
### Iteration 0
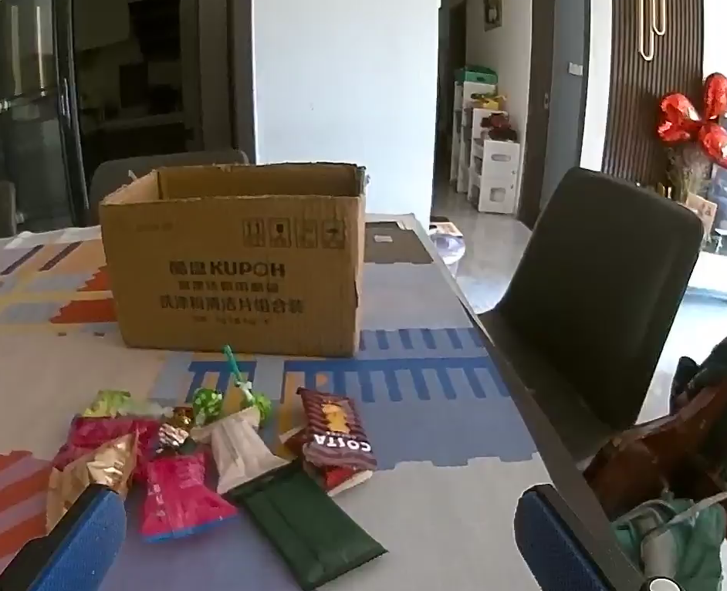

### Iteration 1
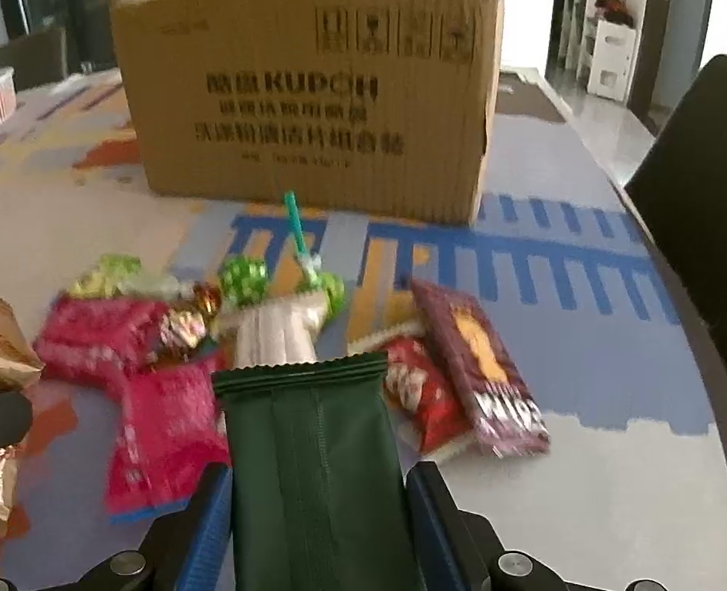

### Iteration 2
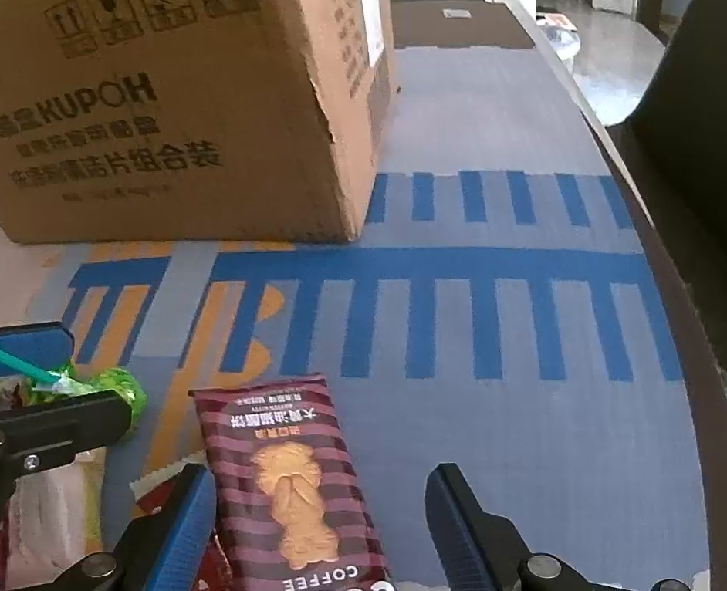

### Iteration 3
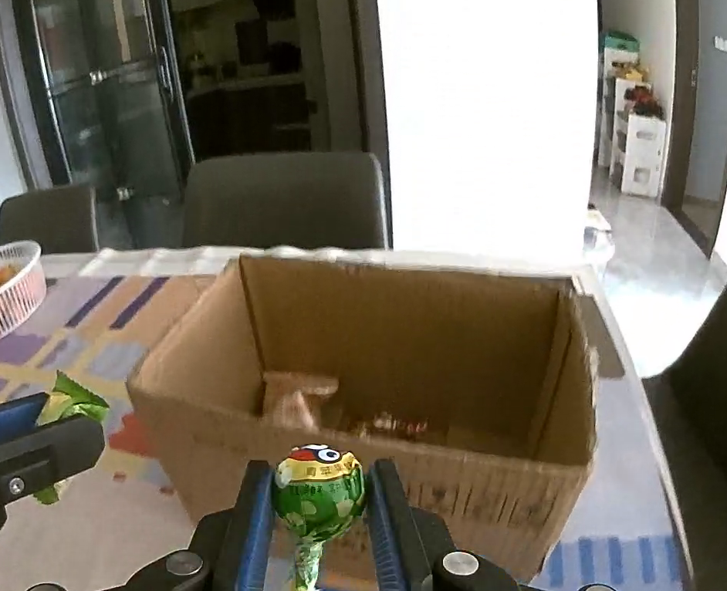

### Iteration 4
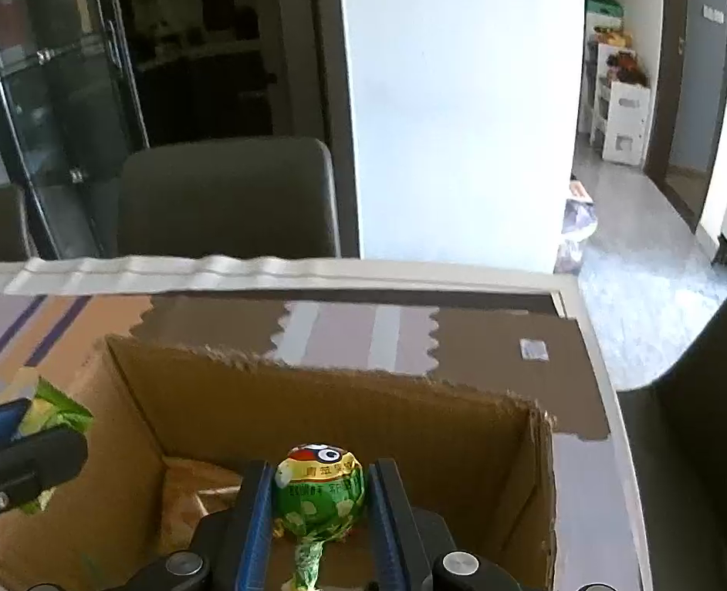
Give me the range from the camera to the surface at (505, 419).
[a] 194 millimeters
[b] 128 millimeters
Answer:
a
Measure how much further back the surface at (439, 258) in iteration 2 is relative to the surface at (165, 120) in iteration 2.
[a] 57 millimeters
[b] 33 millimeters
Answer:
b
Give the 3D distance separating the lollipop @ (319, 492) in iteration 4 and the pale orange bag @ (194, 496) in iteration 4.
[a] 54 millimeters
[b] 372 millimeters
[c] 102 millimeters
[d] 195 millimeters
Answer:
d
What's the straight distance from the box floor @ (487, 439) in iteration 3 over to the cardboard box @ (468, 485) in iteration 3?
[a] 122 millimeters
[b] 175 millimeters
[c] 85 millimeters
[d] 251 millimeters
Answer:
b
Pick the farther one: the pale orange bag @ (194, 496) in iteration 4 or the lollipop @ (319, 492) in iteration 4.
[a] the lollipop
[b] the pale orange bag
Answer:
b
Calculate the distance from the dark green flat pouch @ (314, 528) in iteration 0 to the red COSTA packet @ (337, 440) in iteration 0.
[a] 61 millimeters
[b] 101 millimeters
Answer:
a
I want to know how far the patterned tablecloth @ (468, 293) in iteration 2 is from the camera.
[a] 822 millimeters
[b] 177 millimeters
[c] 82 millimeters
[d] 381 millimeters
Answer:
b
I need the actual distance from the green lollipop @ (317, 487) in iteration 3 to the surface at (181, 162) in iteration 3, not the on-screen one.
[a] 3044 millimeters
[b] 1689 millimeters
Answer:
b
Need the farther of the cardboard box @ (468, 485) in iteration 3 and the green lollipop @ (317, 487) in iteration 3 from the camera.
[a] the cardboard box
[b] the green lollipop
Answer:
a
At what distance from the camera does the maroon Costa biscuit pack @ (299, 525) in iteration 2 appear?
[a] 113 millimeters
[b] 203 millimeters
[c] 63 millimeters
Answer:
a
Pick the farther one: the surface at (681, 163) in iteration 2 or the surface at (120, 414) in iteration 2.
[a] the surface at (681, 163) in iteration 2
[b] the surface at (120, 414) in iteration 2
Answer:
a
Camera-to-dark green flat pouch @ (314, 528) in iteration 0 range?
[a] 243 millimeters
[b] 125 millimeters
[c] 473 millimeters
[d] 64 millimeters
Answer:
a
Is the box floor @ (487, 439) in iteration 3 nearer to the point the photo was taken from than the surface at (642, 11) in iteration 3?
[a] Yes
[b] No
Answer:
a
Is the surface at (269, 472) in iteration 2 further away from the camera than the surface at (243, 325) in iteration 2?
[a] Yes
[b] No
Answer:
b
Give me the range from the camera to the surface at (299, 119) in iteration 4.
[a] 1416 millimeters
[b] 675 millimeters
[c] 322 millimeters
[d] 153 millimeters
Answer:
a
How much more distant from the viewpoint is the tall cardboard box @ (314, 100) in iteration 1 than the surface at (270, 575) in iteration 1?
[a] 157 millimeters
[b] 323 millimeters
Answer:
a
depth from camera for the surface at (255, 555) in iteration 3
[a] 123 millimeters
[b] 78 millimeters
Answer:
b
